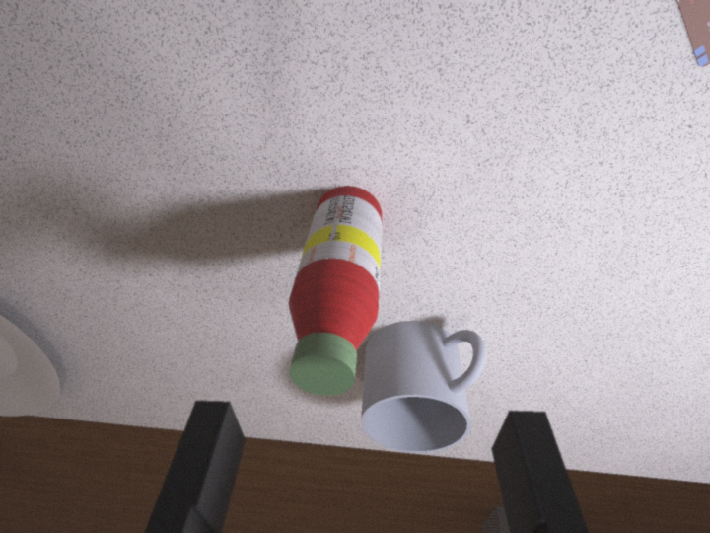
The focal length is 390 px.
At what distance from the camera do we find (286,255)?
31.4 centimetres

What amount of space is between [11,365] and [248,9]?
1.540 feet

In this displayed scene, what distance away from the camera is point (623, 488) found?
1945 millimetres

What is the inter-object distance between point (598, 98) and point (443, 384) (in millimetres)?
216

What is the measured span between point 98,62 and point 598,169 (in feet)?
1.039

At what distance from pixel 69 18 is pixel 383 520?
2.842 m

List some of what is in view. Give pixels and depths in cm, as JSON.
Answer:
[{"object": "bottle", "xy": [336, 290], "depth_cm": 19.1}, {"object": "mug", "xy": [418, 373], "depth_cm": 30.5}]

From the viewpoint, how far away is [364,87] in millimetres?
231

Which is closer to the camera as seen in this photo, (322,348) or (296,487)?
(322,348)

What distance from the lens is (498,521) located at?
212.4 cm

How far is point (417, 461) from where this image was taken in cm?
193.7

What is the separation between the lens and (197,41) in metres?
0.223

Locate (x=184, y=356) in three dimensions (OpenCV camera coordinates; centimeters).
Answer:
(-17.8, 9.5, 40.9)

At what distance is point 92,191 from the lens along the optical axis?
0.291 meters

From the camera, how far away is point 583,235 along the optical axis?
28.2 cm

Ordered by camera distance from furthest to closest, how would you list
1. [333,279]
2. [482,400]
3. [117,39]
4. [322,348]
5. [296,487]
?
[296,487] → [482,400] → [117,39] → [333,279] → [322,348]

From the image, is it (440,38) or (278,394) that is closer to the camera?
(440,38)

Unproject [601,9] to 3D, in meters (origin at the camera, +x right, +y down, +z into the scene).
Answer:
(0.126, -0.131, 0.199)
